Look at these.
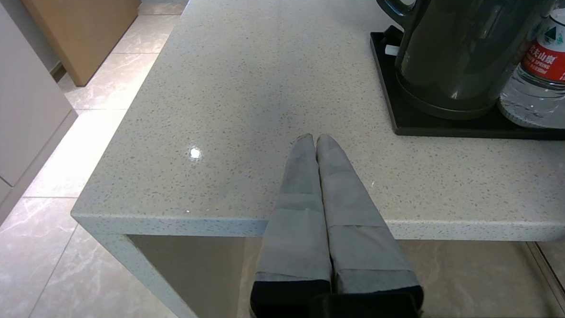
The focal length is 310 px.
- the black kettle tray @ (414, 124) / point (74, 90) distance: 86.1 inches.
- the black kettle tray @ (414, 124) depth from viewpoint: 15.4 inches.
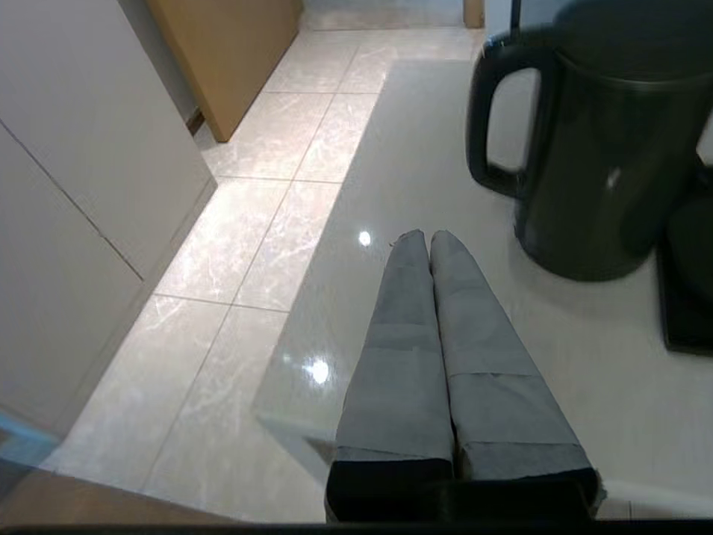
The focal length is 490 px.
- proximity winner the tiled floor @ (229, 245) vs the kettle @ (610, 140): The kettle.
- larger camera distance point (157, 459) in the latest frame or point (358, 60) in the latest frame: Point (358, 60) in the latest frame.
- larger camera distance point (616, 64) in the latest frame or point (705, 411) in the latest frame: Point (705, 411) in the latest frame.
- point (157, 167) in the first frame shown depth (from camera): 14.3 inches.
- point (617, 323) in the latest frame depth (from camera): 17.3 inches.
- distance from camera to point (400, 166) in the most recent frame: 24.6 inches.
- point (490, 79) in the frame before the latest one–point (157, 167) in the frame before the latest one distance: 16.0 inches.
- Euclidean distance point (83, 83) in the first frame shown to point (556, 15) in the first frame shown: 87.9 inches.
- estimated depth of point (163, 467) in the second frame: 54.1 inches.
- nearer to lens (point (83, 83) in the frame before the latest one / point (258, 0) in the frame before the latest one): Point (258, 0) in the frame before the latest one.
